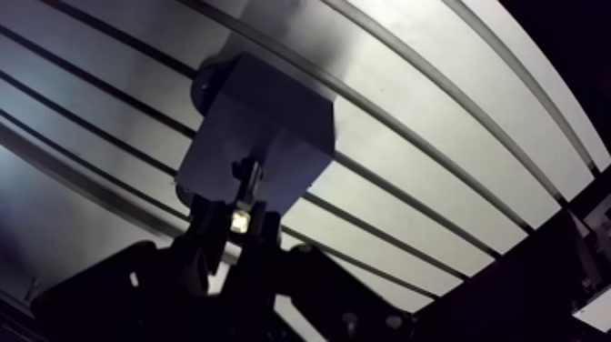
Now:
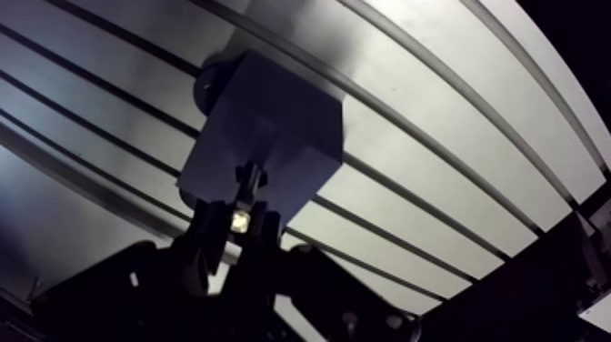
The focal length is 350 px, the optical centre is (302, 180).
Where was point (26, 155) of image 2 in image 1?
[26, 154]
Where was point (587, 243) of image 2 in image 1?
[581, 243]
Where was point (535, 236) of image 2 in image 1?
[525, 234]
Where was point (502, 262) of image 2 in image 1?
[493, 260]
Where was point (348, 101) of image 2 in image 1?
[339, 101]
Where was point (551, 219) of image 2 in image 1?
[540, 217]
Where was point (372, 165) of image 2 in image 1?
[362, 163]
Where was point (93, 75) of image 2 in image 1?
[92, 77]
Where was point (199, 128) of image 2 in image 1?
[196, 128]
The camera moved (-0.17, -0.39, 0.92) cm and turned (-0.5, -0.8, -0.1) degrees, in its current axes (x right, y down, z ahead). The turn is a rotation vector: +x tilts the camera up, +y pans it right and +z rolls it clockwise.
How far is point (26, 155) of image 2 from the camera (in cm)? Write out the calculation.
Match in image 1: (26, 154)
Lens distortion: too large to triangulate
Depth by eye ~ 28.8 cm
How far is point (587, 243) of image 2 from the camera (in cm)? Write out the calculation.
Match in image 1: (581, 243)
Lens distortion: too large to triangulate
Depth by eye ~ 138.4 cm
